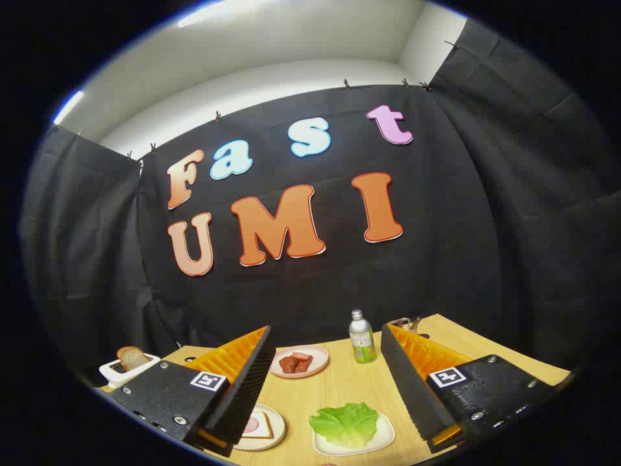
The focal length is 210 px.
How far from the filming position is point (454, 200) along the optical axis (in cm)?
73.3

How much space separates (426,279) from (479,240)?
0.314 meters

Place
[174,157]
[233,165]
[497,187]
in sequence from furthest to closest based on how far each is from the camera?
1. [174,157]
2. [233,165]
3. [497,187]

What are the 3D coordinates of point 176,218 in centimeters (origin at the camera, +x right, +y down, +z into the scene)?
(-70.6, -9.5, 96.0)

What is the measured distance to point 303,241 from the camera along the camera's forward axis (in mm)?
822

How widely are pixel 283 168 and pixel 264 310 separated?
0.698 m

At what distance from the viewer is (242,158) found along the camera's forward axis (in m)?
0.910

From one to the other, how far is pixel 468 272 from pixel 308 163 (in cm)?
86.3

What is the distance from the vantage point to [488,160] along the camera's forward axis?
25.16 inches

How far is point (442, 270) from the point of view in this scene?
2.379ft

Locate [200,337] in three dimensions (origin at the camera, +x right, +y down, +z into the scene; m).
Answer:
(-0.619, 0.638, 0.911)

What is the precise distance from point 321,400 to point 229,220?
2.743ft

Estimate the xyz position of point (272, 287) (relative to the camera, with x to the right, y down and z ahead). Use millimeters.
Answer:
(-158, 252, 836)

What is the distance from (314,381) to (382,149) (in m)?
0.995

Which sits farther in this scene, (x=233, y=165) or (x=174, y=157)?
(x=174, y=157)

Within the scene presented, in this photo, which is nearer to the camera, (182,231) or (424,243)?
(424,243)

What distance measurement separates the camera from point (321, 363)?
1.734ft

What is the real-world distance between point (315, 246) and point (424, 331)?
54.3cm

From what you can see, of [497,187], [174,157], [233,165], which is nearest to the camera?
[497,187]

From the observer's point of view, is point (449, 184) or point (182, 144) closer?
point (449, 184)

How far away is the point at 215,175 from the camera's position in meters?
0.931

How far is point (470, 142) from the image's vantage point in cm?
70.2

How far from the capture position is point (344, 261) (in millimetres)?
795
